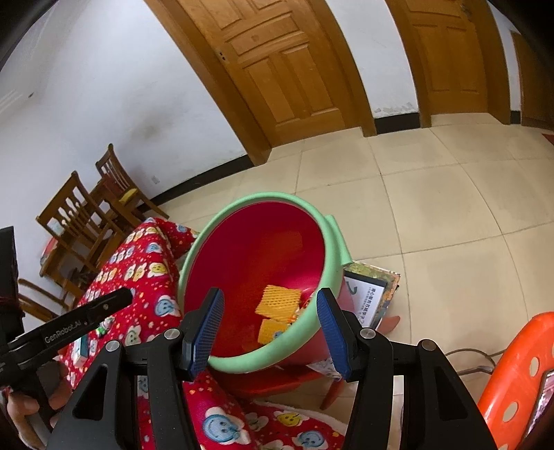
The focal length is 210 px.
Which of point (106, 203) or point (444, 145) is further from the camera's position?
point (106, 203)

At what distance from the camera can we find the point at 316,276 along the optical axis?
42.9cm

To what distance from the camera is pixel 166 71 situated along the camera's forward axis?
1.071m

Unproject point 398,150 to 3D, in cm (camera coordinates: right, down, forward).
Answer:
(75.6, -51.7, 104.4)

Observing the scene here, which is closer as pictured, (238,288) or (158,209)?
(238,288)

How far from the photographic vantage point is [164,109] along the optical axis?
1343mm

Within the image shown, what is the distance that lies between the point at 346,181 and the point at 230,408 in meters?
1.132

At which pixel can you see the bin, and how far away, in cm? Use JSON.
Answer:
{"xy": [311, 215], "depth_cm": 25.3}

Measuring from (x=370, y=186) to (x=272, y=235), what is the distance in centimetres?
82.9

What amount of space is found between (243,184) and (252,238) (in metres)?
1.286

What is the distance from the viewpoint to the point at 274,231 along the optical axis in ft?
1.169

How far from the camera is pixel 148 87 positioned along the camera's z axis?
3.850 ft

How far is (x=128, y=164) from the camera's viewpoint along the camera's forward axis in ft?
6.068

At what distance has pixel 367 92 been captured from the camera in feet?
3.365

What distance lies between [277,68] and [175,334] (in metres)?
1.681

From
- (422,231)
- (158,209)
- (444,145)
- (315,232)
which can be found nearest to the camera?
(315,232)

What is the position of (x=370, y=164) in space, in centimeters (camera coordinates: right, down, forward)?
(55.8, -41.1, 108.0)

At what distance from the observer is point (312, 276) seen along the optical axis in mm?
434
